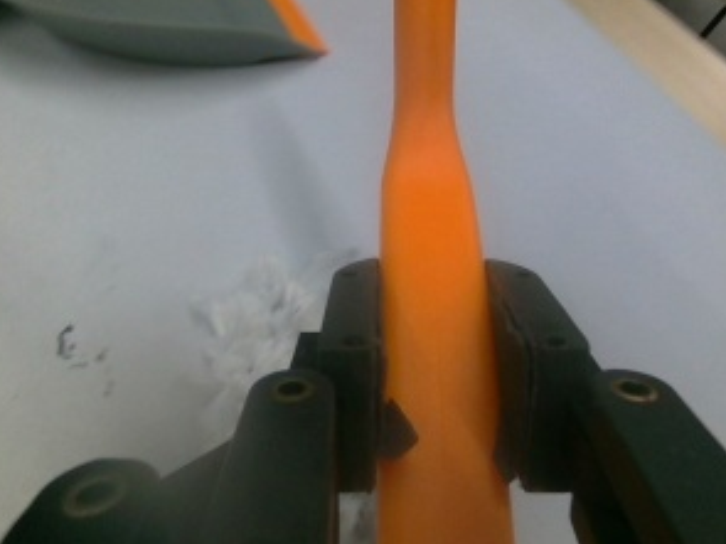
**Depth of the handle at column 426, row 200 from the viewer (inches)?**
Its depth is about 3.8 in.

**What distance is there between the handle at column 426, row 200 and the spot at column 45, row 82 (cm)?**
They're about 23.2 cm apart.

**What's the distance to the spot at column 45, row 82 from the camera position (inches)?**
It's roughly 9.8 in from the lens.

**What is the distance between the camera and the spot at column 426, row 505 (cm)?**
I'd say 7.7 cm.

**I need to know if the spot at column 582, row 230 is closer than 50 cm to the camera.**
Yep.

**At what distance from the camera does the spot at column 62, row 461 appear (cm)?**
Its depth is about 15.8 cm.

